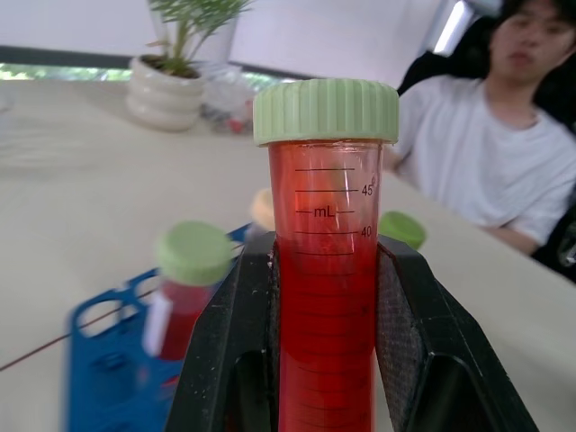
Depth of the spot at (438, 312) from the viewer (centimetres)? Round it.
6
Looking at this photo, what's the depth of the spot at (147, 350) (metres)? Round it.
0.19
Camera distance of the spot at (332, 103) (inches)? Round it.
3
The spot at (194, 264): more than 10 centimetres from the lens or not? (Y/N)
Y.
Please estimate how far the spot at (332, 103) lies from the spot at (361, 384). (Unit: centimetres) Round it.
7
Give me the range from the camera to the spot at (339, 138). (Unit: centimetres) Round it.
7
